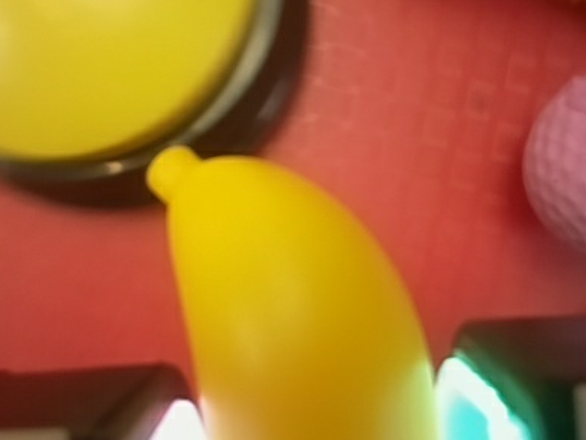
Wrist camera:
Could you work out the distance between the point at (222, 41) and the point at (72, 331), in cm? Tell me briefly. distance from the point at (222, 41) to the point at (72, 331) is roughly 7.7 cm
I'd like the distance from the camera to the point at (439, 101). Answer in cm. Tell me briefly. The estimated depth of the point at (439, 101) from the camera is 11.3 cm.
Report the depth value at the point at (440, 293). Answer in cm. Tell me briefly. The z-distance from the camera to the point at (440, 293) is 11.4 cm.
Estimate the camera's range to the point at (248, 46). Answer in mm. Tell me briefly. Looking through the camera, the point at (248, 46) is about 88 mm away.
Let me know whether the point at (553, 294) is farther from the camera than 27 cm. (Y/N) N
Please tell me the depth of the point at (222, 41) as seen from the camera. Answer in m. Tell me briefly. The z-distance from the camera to the point at (222, 41) is 0.081 m.
